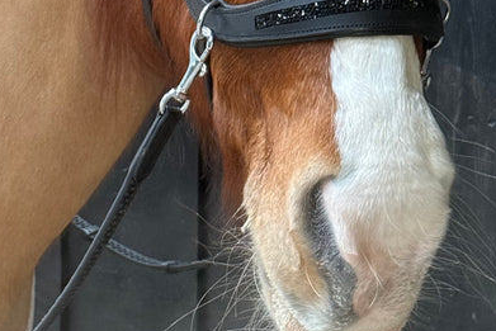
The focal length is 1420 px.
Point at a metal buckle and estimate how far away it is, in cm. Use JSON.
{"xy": [193, 66], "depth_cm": 84.4}
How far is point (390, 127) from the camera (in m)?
0.765
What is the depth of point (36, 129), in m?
0.932
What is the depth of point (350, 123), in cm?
77.1
